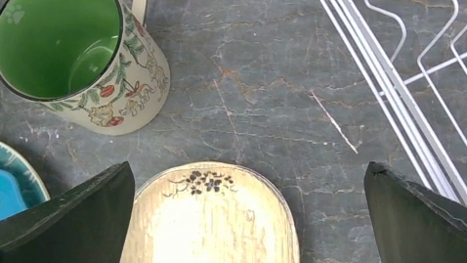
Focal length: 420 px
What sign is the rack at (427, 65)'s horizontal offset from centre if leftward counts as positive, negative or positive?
negative

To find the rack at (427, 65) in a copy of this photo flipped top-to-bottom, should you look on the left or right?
right

